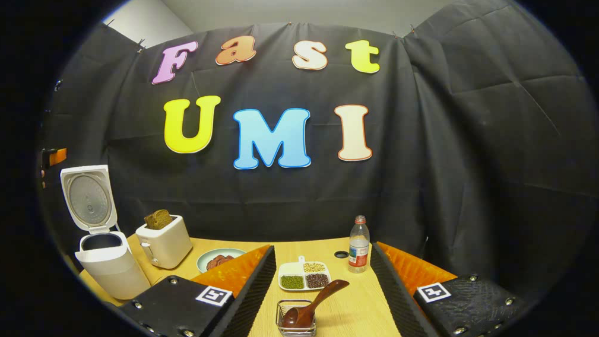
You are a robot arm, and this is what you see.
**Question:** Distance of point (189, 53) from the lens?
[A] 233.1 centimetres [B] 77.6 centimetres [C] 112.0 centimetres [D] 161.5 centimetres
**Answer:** [B]

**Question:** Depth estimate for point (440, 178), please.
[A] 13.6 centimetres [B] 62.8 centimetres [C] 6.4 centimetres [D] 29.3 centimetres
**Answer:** [B]

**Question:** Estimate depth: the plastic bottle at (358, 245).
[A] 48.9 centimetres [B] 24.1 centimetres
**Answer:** [A]

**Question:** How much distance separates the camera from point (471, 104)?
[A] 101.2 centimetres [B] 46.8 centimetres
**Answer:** [B]

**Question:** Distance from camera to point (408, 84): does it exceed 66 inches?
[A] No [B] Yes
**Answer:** [A]

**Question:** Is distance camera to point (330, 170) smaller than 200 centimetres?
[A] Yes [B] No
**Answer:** [A]

